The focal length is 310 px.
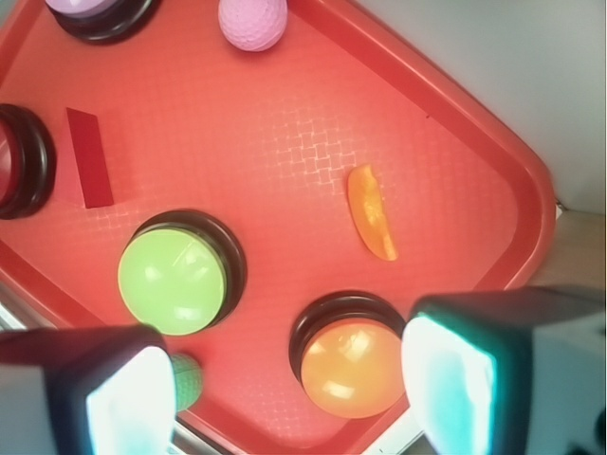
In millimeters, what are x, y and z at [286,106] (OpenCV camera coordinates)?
(-1, -86, 212)

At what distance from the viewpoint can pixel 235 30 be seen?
0.591 feet

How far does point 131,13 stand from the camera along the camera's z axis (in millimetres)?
194

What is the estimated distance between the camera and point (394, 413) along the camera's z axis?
0.23 metres

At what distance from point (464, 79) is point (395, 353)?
0.579 feet

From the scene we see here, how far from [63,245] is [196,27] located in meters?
0.19

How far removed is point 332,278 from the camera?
226 millimetres

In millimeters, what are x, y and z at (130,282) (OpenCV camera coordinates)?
(-100, 32, 195)

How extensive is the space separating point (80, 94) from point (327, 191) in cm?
19.0

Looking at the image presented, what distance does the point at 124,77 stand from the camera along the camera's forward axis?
0.689 feet

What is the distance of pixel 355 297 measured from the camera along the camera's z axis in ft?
0.70

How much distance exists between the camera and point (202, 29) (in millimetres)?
206

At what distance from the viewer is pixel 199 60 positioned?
20.8cm

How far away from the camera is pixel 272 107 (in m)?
0.21

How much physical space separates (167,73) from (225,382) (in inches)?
9.04

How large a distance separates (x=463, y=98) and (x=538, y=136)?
2.03 inches

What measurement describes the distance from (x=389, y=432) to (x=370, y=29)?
29.4cm

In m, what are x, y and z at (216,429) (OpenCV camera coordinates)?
(-0.057, 0.158, 0.241)
